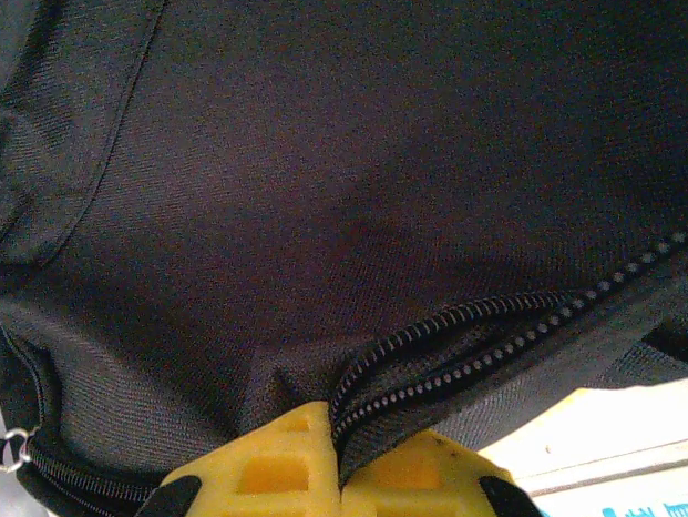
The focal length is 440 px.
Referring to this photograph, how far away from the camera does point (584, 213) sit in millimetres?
160

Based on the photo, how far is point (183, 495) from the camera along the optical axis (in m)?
0.059

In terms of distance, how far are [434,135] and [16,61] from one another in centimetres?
19.3

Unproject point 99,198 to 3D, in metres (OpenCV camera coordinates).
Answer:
(-0.119, -0.029, 0.209)

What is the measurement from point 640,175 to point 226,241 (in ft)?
0.545

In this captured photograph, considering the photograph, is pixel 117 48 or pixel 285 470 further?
pixel 117 48

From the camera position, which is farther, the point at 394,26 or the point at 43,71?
the point at 43,71

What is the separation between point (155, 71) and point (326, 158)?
9.3cm

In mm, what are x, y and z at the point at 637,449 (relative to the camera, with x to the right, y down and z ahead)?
(123, 80, 180)

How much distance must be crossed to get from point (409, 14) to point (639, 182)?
10.9cm

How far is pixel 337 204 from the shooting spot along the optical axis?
18.8 cm

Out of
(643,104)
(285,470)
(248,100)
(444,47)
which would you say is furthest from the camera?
(248,100)

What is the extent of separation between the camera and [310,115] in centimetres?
19.0

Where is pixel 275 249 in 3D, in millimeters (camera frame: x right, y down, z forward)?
(-30, -4, 190)

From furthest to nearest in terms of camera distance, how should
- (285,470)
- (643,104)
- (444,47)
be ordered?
(444,47), (643,104), (285,470)

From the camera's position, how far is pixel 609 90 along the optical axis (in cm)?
15.9

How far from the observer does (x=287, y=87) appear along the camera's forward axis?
192 millimetres

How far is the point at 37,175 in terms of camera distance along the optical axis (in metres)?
0.212

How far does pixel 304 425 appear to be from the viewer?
8.1 cm

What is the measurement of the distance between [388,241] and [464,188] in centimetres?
3.7

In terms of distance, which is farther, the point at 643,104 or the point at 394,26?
the point at 394,26

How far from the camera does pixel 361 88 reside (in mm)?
185

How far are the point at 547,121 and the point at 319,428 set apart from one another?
0.483 ft
